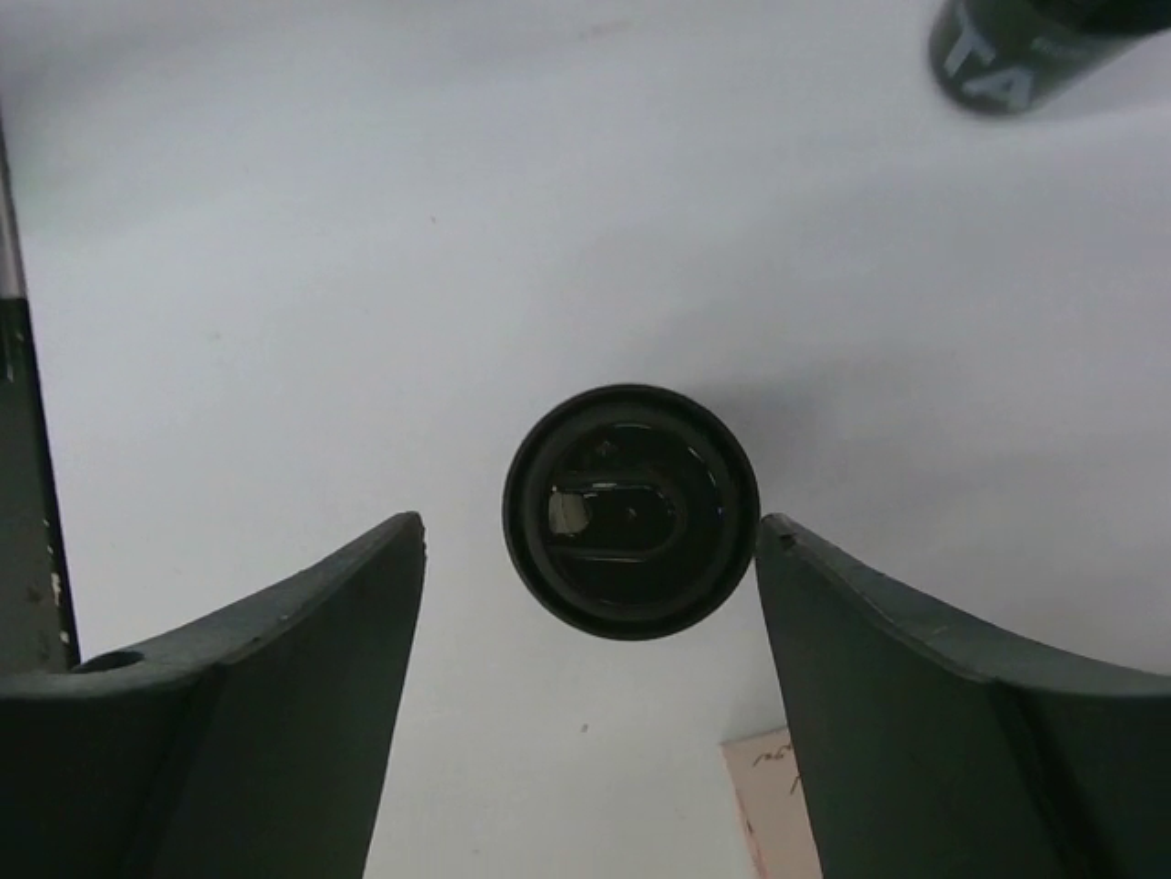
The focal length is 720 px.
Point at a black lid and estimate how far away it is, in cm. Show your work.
Pixel: (632, 502)
Endpoints: (504, 511), (758, 511)
Apparent size = 758 - 504 = 254 px
Physical size ≈ 8.4 cm
Distance = focal length × physical size / apparent size = 720 × 8.4 / 254 = 23.8 cm
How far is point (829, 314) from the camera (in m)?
0.33
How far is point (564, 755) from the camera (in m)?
0.34
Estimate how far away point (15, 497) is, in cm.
35.5
